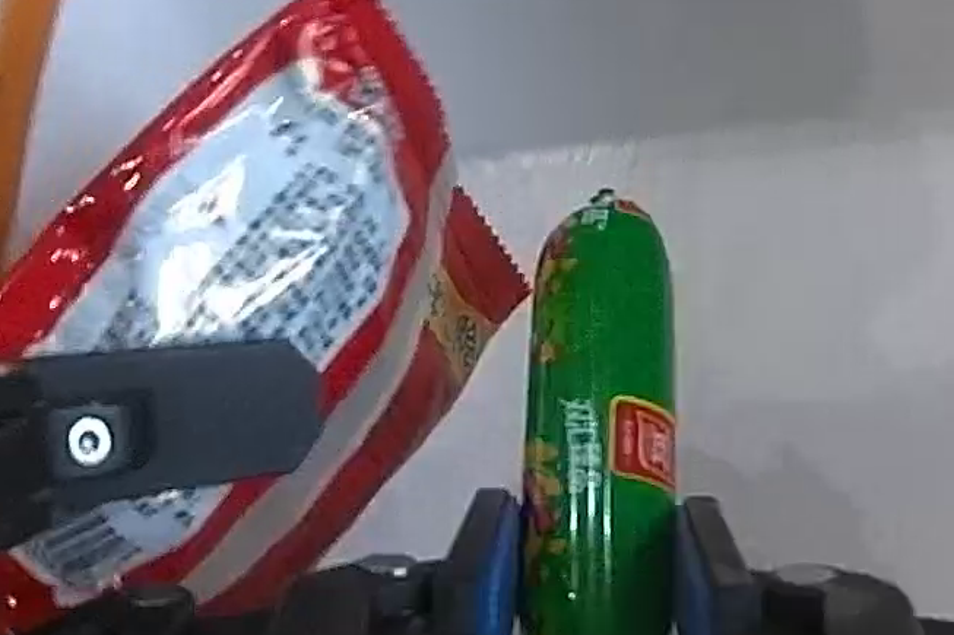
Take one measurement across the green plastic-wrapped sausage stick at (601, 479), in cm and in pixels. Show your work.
Real span ≈ 2.0 cm
Edges: (525, 478), (675, 480)
Apparent span = √((675 − 525)² + (480 − 478)²) = 150 px
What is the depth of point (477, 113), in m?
0.30
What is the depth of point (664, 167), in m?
0.28
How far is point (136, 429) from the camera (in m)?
0.12
